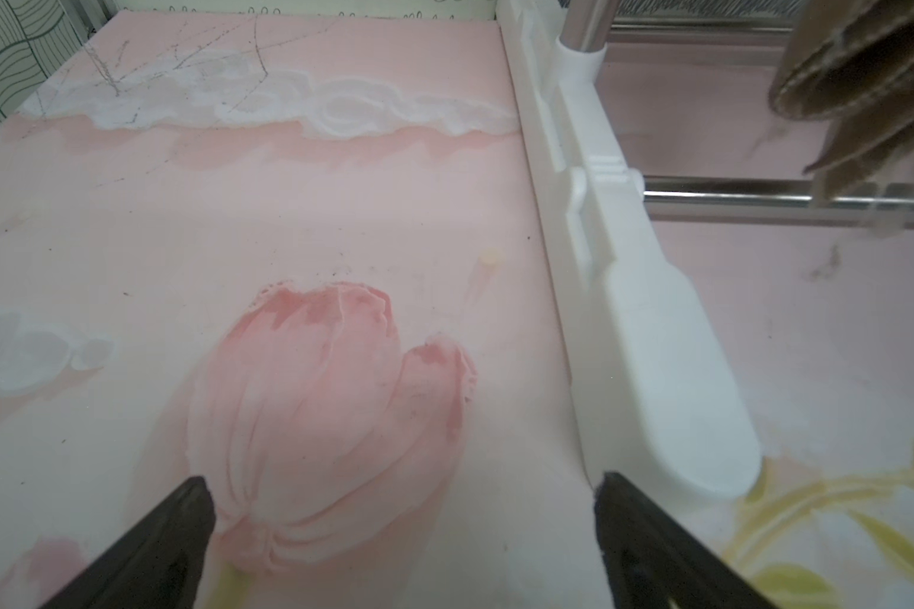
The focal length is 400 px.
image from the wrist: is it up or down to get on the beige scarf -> Up.
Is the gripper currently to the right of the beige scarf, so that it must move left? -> No.
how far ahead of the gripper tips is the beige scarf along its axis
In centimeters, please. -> ~7.2 cm.
